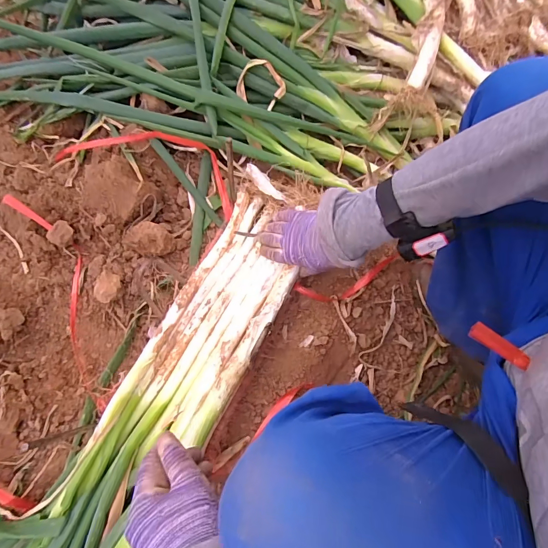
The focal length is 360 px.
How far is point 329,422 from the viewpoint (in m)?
0.281

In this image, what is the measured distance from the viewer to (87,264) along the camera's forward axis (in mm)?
643

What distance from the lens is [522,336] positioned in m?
0.382

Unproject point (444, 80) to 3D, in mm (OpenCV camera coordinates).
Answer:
(314, -356, 663)

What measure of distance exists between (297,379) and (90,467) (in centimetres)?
32.9

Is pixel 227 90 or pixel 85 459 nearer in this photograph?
pixel 85 459

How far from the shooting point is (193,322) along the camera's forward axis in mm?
598

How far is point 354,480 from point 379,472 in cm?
2.2

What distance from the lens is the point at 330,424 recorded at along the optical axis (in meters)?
0.279

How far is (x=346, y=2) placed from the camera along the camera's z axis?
2.191 ft

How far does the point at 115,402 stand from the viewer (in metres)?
0.533

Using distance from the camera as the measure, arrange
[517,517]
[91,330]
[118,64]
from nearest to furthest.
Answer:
1. [517,517]
2. [91,330]
3. [118,64]

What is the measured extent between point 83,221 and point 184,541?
1.736ft

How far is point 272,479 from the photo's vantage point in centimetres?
23.6

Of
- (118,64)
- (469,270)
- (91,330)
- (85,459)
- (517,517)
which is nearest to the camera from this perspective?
(517,517)

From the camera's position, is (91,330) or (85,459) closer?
(85,459)

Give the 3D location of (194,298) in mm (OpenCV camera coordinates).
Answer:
(-134, 42, 607)

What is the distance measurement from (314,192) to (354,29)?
34.3 cm

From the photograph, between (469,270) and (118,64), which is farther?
(118,64)

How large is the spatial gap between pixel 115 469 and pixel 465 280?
0.597 meters

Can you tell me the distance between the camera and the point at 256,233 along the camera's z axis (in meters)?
0.620

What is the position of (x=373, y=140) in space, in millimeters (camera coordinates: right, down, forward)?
(192, -256, 693)

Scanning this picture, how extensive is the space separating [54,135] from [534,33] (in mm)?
973
